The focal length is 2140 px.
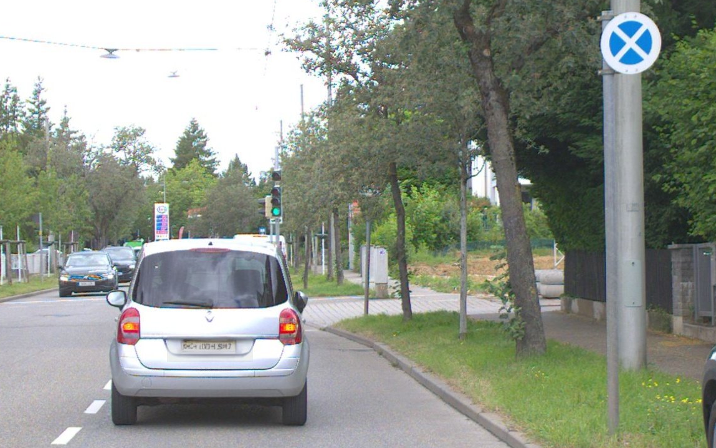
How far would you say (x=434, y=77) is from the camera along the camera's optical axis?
95.8 ft

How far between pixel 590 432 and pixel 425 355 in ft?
41.6

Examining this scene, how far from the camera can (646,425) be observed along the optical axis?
50.5ft

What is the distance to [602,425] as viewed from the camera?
15440 millimetres

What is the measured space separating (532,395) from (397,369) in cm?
798

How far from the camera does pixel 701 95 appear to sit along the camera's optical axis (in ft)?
83.8

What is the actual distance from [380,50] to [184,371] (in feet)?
44.9

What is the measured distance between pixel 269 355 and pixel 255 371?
18 centimetres

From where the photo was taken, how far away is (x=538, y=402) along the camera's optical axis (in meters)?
18.1

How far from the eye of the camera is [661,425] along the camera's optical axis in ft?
50.5

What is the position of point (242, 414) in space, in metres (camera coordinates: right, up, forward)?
(-0.96, -1.57, 17.69)

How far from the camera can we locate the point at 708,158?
24911mm

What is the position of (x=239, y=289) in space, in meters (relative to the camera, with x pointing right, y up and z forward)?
(-0.94, -0.51, 17.04)

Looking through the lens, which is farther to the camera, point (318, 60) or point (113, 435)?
point (318, 60)

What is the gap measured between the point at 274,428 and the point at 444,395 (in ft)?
14.1

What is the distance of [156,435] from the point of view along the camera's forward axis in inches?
689

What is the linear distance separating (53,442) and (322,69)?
1934 cm

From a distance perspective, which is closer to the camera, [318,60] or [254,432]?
[254,432]

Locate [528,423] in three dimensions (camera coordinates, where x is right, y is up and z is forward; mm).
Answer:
(1379, -1610, 17313)

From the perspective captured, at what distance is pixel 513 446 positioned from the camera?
1657 cm
